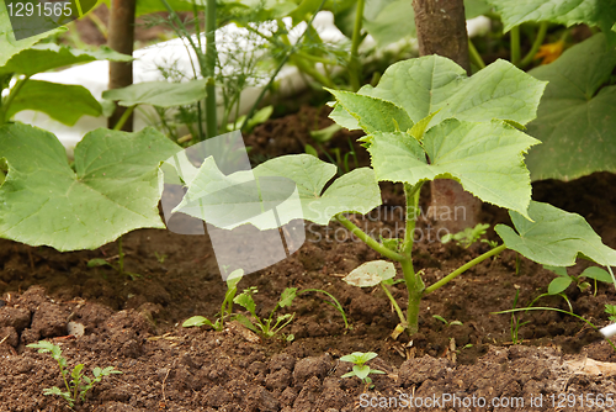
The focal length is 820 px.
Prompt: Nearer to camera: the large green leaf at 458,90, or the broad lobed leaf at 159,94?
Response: Should be the large green leaf.

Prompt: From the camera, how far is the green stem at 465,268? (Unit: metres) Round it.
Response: Roughly 0.53 metres from the viewpoint.

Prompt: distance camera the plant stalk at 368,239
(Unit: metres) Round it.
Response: 0.51 metres from the camera.

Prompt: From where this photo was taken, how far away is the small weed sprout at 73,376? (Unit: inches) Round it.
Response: It's about 19 inches away.

